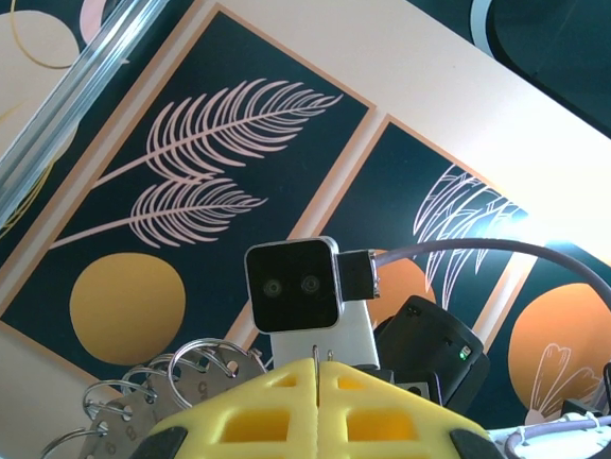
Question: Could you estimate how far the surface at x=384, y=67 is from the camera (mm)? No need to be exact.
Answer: 735 millimetres.

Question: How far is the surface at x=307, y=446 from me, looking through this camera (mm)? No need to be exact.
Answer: 60 millimetres.

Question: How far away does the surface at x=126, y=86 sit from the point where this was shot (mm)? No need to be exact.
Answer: 690 millimetres.

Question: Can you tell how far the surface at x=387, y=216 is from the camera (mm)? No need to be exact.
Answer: 716 millimetres.

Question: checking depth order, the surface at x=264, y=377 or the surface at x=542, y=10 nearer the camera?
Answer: The surface at x=264, y=377.

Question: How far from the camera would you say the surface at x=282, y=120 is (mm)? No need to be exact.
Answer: 711 millimetres.

